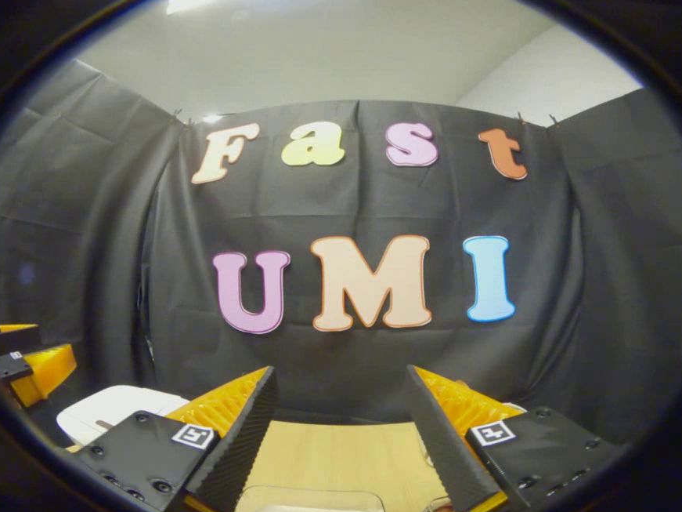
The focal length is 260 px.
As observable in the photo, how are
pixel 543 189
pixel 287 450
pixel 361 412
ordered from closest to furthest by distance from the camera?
1. pixel 287 450
2. pixel 361 412
3. pixel 543 189

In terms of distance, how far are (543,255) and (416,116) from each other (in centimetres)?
87.8

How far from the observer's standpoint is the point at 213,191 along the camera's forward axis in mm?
839

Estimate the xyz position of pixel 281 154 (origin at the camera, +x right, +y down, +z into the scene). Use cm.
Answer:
(-22.9, -44.7, 89.0)

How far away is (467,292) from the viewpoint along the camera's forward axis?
73.5cm

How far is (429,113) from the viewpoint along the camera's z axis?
0.986m

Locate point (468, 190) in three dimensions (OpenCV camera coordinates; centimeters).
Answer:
(48.1, -28.5, 84.2)

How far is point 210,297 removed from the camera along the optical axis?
757 mm

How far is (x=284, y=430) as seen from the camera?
0.553 meters

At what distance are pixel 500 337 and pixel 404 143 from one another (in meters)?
0.908

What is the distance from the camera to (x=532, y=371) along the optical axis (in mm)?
602

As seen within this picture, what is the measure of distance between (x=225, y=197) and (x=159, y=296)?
0.460 metres

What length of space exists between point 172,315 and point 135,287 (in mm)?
197

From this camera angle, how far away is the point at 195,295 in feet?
2.389

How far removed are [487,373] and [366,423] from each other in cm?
44.6

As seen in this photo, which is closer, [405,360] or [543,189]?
[405,360]

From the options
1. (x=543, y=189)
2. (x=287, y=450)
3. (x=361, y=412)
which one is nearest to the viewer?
(x=287, y=450)

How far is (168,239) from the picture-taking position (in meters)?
0.709

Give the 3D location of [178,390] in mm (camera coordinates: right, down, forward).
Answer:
(-569, 517, 621)

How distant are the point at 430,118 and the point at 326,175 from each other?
640 millimetres

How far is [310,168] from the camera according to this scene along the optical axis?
2.859 feet

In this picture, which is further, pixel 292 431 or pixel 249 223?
pixel 249 223

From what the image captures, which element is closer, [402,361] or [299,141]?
[402,361]
